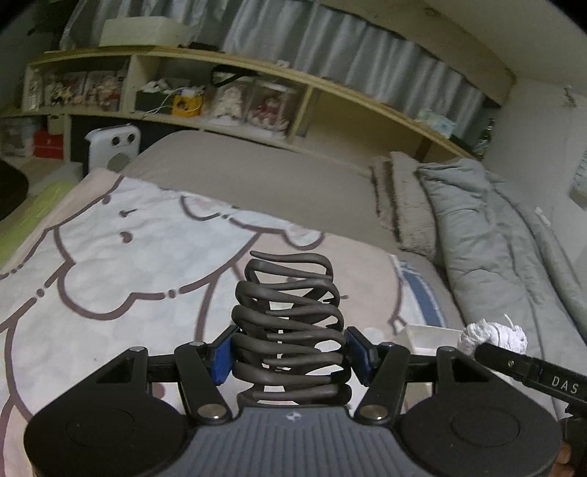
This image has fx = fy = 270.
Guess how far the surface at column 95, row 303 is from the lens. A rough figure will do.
It's 28 cm away.
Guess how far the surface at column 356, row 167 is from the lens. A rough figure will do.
It's 103 cm away.
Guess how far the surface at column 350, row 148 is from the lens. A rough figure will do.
It's 118 cm away.
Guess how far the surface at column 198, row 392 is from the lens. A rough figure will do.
It's 7 cm away.
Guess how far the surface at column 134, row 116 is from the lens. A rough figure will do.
It's 80 cm away.
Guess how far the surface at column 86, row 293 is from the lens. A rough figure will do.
It's 28 cm away.
